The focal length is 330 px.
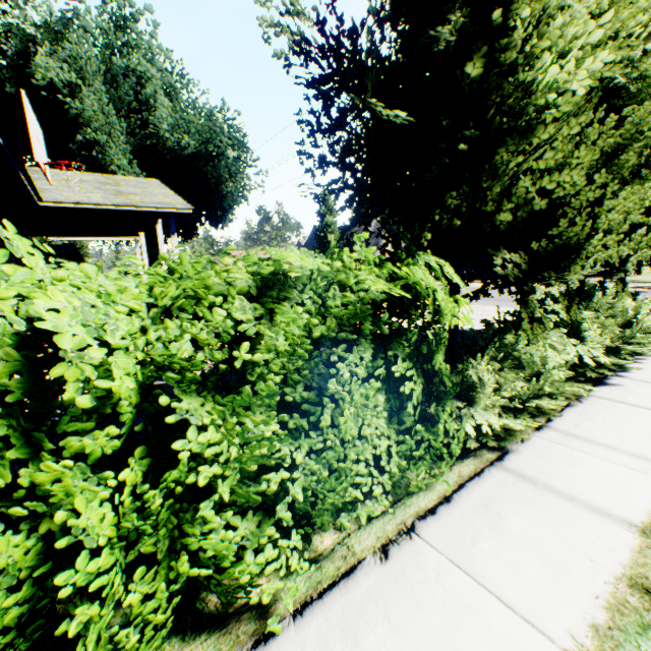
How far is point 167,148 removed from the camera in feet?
82.8

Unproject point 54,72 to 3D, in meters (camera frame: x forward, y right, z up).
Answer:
(18.62, -15.51, 14.46)

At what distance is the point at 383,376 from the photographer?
8.66 feet

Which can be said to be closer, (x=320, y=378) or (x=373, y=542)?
(x=320, y=378)

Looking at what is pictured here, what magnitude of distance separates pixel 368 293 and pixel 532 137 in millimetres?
2364

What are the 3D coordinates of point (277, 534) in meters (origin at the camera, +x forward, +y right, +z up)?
(2.02, -0.30, -1.30)

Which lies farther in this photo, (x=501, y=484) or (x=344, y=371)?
(x=501, y=484)

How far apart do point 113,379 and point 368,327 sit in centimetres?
141

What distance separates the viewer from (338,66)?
320 cm

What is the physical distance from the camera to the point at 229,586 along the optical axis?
1.89 meters

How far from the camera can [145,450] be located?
5.67 feet

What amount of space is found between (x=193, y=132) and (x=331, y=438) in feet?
84.2

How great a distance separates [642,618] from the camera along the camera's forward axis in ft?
6.21

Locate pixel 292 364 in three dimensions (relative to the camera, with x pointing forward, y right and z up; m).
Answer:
(2.08, -0.21, -0.25)

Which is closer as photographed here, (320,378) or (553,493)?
(320,378)

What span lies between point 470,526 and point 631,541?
3.65ft

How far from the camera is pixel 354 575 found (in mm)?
2262

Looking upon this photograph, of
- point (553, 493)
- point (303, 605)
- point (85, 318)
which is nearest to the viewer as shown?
point (85, 318)

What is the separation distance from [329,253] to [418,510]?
7.56 ft

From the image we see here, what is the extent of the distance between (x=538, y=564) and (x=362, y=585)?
1.24m

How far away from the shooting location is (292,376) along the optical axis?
213 centimetres

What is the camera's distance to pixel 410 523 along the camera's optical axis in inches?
106

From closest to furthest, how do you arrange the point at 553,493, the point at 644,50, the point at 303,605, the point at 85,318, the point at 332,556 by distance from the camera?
the point at 85,318 < the point at 303,605 < the point at 332,556 < the point at 553,493 < the point at 644,50
